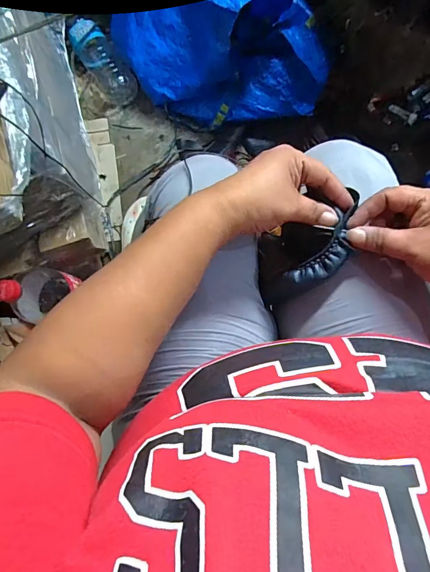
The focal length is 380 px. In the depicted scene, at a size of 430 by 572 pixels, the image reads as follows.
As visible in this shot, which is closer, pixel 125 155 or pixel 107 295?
pixel 107 295

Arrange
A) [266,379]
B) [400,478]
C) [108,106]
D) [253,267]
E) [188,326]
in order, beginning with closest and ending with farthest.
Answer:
[400,478] → [266,379] → [188,326] → [253,267] → [108,106]

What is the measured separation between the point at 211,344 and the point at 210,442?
184mm

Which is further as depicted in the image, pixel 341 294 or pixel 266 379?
pixel 341 294

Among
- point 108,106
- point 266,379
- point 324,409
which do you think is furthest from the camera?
point 108,106

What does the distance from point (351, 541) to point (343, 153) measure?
353 mm

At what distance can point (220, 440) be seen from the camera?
0.169 meters

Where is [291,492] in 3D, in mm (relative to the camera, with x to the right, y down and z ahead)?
(30, 82, 149)

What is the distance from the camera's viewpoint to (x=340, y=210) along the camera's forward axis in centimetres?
34.1

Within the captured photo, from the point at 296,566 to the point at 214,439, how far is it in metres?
0.056

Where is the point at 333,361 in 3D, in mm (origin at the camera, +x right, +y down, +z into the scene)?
(79, 50, 250)

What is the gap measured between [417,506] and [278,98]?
2.407 ft

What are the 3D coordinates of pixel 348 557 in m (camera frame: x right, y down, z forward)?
(0.047, 0.096, 0.133)

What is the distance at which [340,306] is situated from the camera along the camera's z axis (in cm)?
36.3

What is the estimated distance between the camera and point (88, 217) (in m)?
0.646

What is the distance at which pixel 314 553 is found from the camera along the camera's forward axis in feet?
0.437

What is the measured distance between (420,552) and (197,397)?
0.151 meters

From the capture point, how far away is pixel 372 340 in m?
0.276

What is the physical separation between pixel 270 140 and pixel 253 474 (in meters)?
0.798

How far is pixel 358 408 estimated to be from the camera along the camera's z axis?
0.609 ft

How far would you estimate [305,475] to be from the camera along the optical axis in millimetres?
156

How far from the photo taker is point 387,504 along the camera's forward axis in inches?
5.96

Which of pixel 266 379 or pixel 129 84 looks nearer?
pixel 266 379
